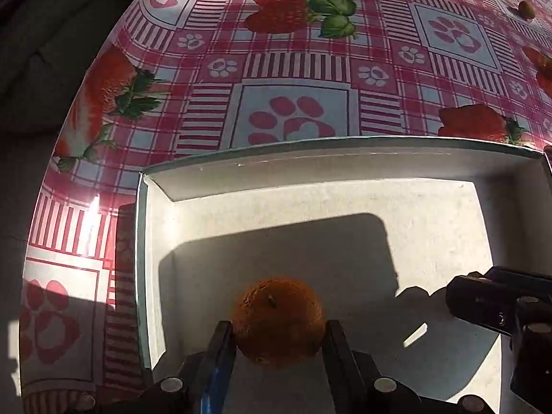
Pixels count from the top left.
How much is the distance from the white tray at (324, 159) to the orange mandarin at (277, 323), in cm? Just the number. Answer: 7.3
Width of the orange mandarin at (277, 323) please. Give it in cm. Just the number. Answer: 3.5
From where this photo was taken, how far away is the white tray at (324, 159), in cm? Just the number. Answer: 12.6
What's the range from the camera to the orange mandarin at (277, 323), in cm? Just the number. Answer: 10.5
